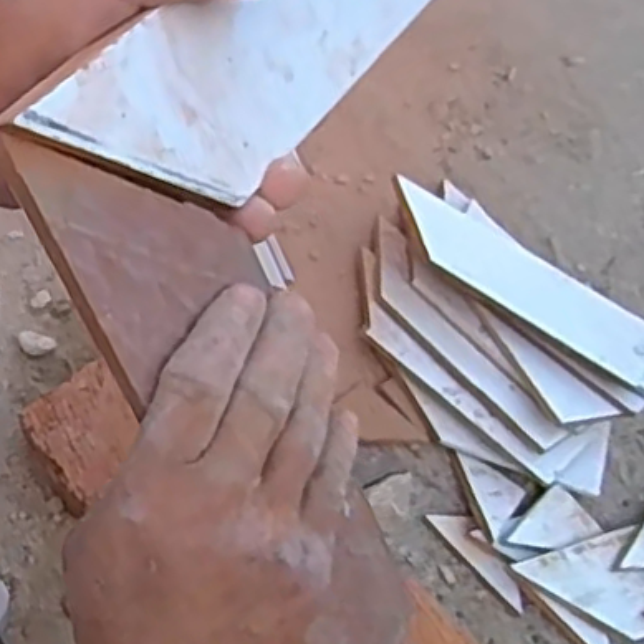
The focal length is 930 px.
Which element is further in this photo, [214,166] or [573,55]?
[573,55]

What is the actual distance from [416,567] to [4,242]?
0.432m

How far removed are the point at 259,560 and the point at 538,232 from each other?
0.688 m

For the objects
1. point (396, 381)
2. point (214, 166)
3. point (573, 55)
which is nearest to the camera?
point (214, 166)

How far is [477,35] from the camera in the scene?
1.008 meters

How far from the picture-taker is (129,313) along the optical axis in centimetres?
28.1

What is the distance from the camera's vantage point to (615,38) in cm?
103.2

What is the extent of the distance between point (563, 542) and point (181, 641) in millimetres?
510

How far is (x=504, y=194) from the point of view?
92.9 cm

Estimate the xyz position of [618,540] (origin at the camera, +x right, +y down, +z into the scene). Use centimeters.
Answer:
(21.4, 16.4, 73.9)

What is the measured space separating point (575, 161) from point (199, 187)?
0.708m

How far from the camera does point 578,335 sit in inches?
29.39

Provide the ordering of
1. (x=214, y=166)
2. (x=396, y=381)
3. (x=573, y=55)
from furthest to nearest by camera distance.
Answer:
(x=573, y=55) > (x=396, y=381) > (x=214, y=166)

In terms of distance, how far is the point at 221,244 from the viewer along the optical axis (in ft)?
1.032

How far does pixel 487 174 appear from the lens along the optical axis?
0.940 metres

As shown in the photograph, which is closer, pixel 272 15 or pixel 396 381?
pixel 272 15

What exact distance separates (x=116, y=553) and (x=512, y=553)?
1.613 feet

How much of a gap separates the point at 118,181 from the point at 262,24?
0.091 meters

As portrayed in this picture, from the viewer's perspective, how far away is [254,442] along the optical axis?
28.3 cm

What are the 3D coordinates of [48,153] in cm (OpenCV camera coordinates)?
(-7.9, -4.9, 26.0)

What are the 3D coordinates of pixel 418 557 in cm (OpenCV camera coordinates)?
(6.8, 17.8, 72.1)

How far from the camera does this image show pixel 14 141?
25.1 cm
